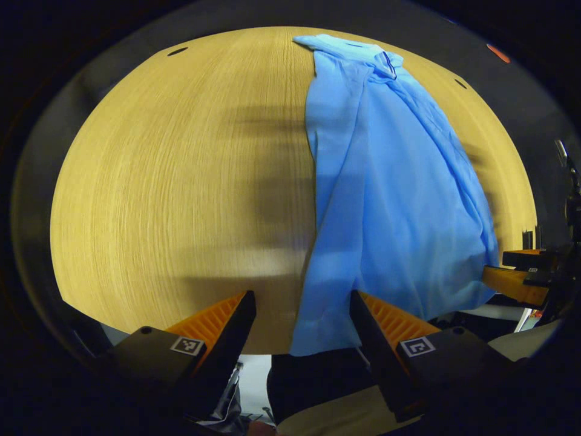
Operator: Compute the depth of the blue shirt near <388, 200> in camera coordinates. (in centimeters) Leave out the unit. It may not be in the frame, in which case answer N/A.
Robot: 16.5
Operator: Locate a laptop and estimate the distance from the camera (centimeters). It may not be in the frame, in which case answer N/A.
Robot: N/A
